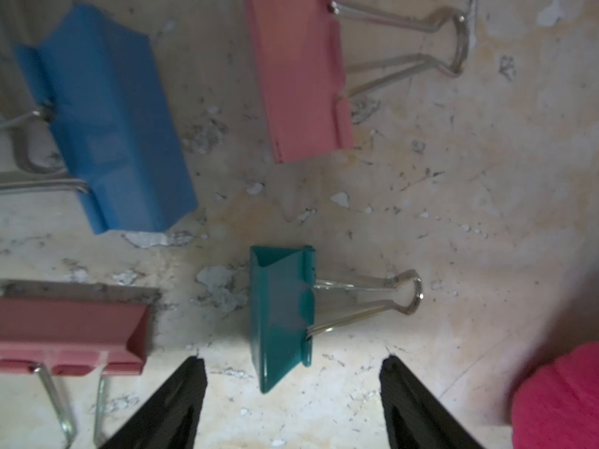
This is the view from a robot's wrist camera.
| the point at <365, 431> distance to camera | 137 mm |
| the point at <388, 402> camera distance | 90 mm |
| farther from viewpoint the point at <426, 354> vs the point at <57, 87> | the point at <426, 354> |
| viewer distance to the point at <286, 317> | 98 mm |
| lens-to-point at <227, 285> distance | 103 mm |
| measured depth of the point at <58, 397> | 103 mm |
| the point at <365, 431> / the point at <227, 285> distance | 112 mm |
